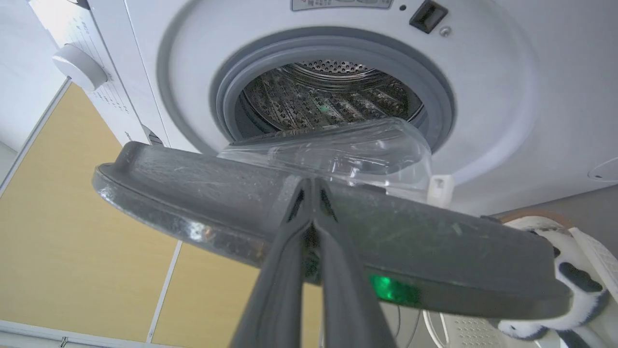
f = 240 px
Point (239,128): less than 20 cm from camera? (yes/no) No.
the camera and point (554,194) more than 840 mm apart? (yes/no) No.
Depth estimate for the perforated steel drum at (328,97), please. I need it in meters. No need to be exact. Approx. 0.34 m.
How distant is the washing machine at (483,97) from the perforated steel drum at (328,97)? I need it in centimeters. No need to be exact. Approx. 18 cm.
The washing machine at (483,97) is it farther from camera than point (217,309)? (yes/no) No.
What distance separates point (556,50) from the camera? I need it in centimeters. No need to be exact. Approx. 18 cm.
